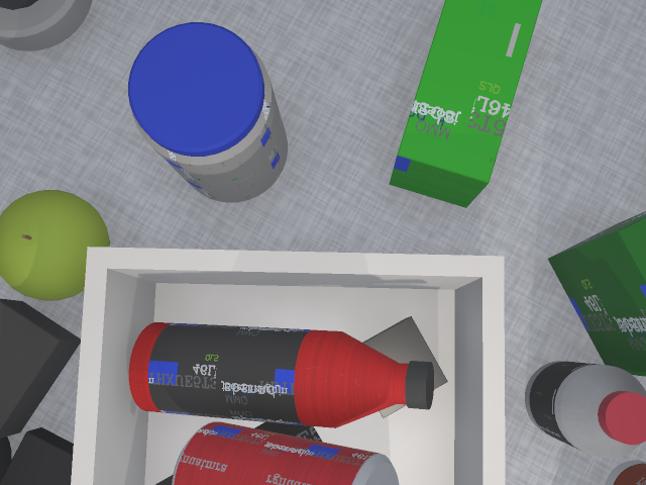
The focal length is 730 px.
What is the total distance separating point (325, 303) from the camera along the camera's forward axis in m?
0.57

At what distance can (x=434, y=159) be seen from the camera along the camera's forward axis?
1.593 ft

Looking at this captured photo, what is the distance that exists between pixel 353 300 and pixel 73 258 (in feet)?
0.68

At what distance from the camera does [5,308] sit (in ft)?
1.75

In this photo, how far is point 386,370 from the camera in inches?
18.07

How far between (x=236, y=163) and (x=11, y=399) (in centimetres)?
23.8

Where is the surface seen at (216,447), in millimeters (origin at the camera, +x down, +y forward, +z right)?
(120, 430, -62)

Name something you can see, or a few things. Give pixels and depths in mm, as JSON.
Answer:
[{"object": "bottle", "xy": [271, 375], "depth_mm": 463}, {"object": "jar", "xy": [209, 110], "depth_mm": 436}, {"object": "box", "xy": [5, 369], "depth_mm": 526}]

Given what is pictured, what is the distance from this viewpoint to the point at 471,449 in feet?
1.55

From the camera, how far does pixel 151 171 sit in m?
0.59

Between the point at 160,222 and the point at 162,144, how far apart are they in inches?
6.02

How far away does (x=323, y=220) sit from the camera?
1.898 feet

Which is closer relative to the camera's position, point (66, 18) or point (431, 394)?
point (431, 394)

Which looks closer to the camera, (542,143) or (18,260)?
(18,260)

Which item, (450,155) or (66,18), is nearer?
(450,155)

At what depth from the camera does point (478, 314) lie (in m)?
0.46

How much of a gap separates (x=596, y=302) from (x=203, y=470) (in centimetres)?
29.0

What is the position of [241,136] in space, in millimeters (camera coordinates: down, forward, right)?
(-64, 442, -49)
